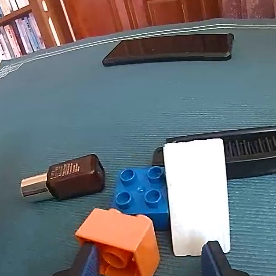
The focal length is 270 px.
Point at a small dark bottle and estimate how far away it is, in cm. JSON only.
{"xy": [69, 178], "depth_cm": 16.5}
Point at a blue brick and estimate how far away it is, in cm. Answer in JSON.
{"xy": [142, 195], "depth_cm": 14.2}
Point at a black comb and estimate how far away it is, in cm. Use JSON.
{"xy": [267, 149], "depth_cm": 14.7}
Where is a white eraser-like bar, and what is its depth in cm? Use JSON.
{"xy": [199, 193], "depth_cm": 12.8}
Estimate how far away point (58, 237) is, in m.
0.158
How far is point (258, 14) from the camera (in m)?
0.564
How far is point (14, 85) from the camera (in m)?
0.379
